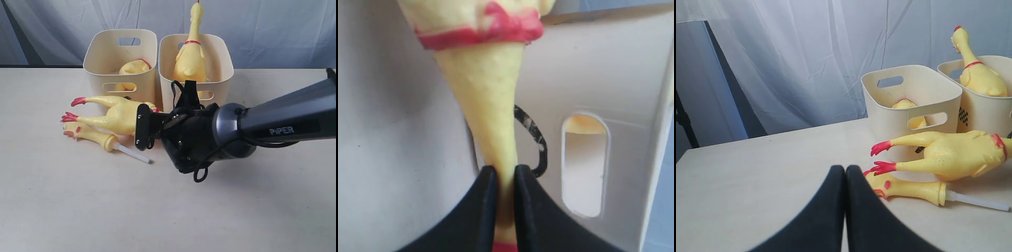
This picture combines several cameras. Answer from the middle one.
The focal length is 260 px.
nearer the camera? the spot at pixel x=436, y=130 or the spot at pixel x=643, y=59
spot at pixel x=643, y=59
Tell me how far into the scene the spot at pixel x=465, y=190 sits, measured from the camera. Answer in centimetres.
25.8
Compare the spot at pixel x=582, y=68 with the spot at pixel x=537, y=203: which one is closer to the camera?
spot at pixel x=537, y=203
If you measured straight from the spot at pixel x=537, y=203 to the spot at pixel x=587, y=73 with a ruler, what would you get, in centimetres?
10.1
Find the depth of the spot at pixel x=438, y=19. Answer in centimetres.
7.6
